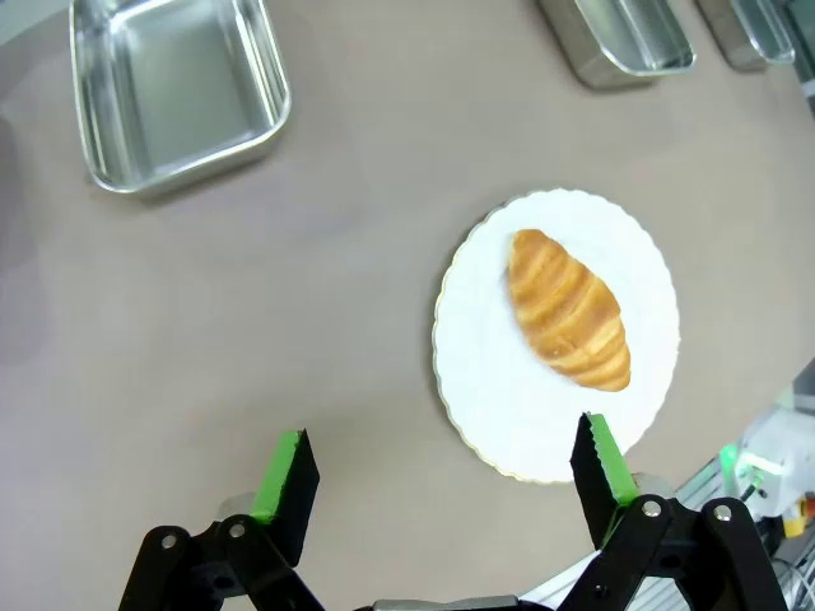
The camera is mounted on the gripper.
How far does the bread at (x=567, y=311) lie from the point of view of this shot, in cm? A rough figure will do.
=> 30 centimetres
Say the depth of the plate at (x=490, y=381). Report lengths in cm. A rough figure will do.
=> 32 centimetres
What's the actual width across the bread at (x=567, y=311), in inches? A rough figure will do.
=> 3 inches
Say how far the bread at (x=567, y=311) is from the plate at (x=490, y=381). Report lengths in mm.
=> 72 millimetres
